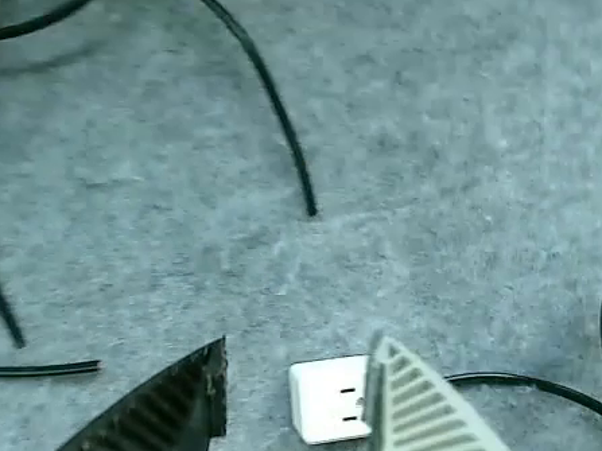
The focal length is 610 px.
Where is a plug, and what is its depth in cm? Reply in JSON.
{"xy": [326, 388], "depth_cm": 24.3}
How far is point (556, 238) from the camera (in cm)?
26.2
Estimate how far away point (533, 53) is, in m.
0.253
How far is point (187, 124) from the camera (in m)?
0.250
